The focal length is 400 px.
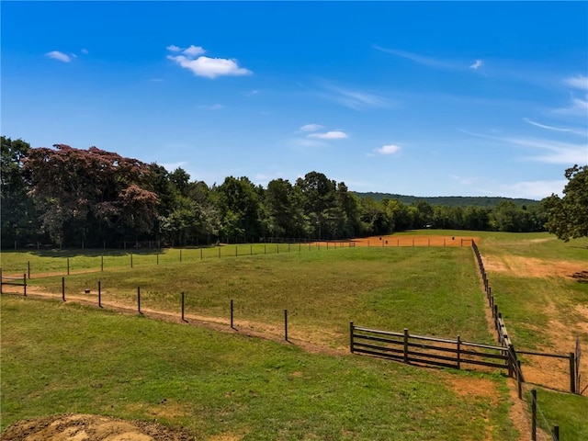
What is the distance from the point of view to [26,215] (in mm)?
54125

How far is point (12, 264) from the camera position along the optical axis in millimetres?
38094

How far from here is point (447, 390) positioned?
11.6 meters

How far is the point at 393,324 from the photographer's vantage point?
1909 cm

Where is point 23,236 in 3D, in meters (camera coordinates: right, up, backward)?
(-36.95, -2.20, -53.97)

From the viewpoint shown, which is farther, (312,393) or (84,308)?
(84,308)

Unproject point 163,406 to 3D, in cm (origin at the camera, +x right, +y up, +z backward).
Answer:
(-336, -477, -1013)

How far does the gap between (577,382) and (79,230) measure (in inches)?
2228

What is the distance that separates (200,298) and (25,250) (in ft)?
131

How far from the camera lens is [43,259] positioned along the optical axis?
138 ft

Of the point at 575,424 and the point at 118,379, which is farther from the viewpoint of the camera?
the point at 118,379

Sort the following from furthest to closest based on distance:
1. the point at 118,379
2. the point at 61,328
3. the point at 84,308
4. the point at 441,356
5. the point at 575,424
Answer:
the point at 84,308, the point at 61,328, the point at 441,356, the point at 118,379, the point at 575,424

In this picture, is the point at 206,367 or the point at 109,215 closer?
the point at 206,367

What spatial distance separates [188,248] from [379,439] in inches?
2151

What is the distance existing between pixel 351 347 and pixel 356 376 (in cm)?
259

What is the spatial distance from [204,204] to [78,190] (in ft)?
79.6

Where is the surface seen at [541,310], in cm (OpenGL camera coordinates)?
(1450, -524, -2314)

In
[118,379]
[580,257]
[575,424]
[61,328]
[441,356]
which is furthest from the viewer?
[580,257]

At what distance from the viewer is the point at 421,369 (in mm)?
13414

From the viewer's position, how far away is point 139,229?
56344mm

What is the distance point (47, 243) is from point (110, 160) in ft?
50.3

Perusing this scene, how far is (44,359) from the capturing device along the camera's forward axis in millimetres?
13445

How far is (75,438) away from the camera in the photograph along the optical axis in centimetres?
829
